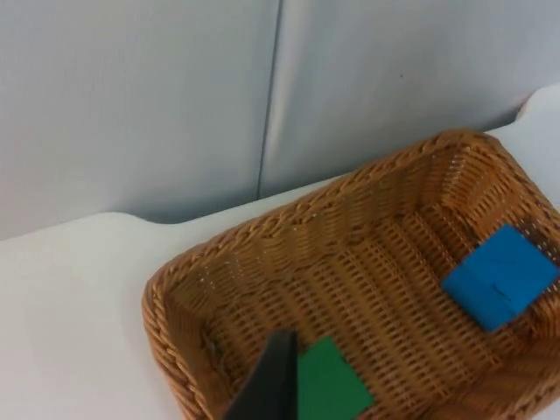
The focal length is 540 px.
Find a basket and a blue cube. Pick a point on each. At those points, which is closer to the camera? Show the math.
Basket: pixel (346, 262), depth ≈ 41.8 cm
Blue cube: pixel (504, 275), depth ≈ 36.7 cm
Depths: 36.7 < 41.8
Closer: blue cube
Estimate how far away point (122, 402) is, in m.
0.37
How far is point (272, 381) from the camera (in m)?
0.09
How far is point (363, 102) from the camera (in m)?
0.43
